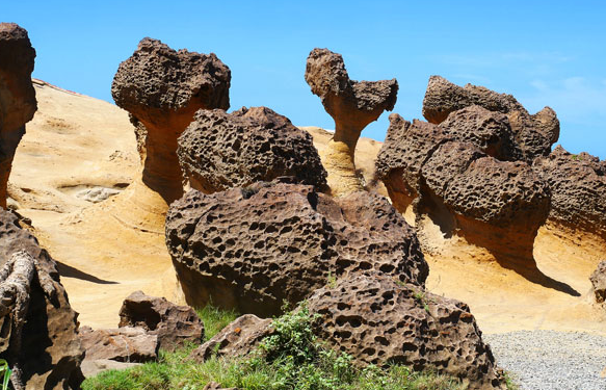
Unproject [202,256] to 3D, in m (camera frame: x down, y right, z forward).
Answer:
(0.54, -0.88, 7.59)

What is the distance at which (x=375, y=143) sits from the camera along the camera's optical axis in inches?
1114

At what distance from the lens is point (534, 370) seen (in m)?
7.09

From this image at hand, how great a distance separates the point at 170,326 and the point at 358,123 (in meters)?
13.0

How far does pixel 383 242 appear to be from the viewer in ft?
24.3

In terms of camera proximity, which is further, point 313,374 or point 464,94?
point 464,94

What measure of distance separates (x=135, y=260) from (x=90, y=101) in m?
23.4

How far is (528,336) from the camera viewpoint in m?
8.92

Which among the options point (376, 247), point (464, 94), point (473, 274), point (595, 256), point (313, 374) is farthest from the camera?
point (464, 94)

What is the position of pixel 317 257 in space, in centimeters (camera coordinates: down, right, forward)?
(52, 12, 714)

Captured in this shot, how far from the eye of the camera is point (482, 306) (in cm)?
1078

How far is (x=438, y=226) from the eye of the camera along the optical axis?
12690 millimetres

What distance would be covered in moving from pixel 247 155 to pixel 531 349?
413 cm

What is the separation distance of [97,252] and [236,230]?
20.9 feet

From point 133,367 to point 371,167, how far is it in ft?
58.9

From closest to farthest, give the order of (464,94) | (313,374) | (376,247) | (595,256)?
(313,374)
(376,247)
(595,256)
(464,94)

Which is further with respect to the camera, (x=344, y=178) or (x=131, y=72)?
(x=344, y=178)

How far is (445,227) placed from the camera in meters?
12.6

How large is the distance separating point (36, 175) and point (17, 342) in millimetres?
17729

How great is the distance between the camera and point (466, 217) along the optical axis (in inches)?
474

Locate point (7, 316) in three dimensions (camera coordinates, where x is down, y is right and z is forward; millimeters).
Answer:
(550, -1333, 3939)

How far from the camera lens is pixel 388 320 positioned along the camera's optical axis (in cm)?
584
